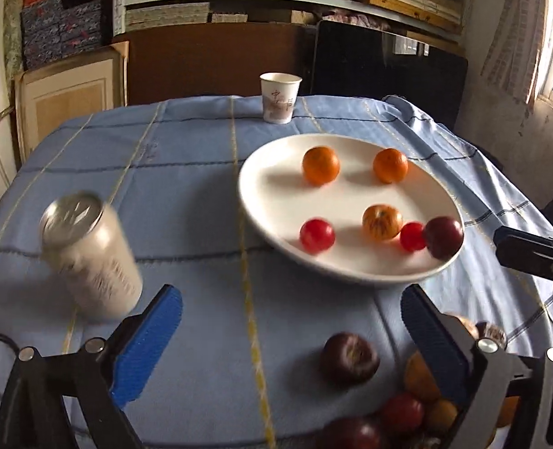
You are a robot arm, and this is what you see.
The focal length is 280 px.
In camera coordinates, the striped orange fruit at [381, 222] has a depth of 25.4 cm.
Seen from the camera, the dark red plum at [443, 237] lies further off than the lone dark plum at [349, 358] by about 4.3 cm.
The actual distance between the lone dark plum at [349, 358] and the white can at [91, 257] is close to 18.1 cm.
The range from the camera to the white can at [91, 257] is 14.6 cm.
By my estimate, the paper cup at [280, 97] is 44.9 cm from the camera.
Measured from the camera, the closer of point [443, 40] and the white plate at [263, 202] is the white plate at [263, 202].
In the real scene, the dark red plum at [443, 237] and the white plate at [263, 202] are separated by 18.1 cm, point to point.
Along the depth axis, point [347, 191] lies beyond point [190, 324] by 13.5 cm.
